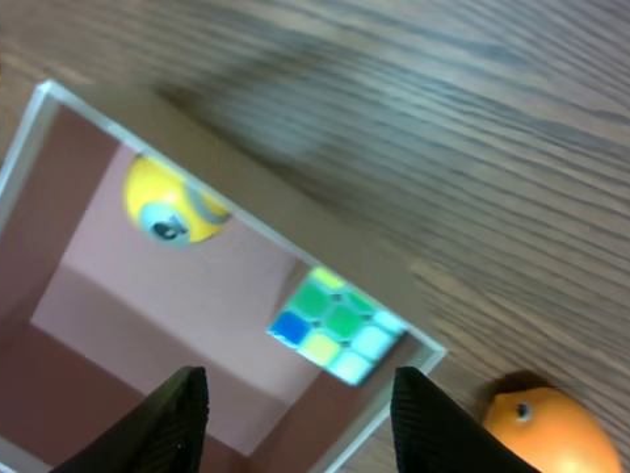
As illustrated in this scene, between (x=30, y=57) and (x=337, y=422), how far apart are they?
0.884ft

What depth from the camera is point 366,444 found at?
0.31 m

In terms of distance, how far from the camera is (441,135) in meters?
0.24

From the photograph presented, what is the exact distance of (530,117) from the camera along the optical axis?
23.6cm

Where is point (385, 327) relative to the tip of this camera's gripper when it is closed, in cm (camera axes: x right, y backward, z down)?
(4.0, -11.8, 1.1)

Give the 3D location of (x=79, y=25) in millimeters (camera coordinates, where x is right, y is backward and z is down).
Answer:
(-134, -233, -120)

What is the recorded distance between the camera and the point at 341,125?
24.2 cm

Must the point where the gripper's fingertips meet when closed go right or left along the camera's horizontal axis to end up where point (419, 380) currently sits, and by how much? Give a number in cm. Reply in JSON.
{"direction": "right", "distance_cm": 2.6}

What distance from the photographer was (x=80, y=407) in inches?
10.43

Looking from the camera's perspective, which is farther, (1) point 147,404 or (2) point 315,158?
(2) point 315,158

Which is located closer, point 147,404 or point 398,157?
point 147,404

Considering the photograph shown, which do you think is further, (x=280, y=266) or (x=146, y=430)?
(x=280, y=266)

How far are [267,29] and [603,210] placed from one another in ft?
0.70

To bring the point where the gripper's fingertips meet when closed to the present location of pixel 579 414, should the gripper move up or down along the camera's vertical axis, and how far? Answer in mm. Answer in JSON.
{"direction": "down", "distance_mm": 66}

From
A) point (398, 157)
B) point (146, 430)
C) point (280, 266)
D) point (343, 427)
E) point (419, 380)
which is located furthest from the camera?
point (280, 266)

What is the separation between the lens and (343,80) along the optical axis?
0.23 m

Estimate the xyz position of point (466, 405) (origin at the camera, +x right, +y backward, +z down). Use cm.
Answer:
(10.1, -29.1, 11.3)

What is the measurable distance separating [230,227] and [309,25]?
0.12 metres

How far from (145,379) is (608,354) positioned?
30.8 cm

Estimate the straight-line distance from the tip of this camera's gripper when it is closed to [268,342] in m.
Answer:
0.20

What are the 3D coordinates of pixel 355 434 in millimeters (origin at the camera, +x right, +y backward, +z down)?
(18, -196, 90)

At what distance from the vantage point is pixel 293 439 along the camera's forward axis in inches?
10.06

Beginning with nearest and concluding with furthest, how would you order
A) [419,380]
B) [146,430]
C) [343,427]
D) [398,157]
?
[146,430] < [419,380] < [343,427] < [398,157]

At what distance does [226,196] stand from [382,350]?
0.11m

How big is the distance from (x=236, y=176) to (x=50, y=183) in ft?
0.30

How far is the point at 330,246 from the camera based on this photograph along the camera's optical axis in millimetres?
202

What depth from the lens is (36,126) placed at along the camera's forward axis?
16.1 cm
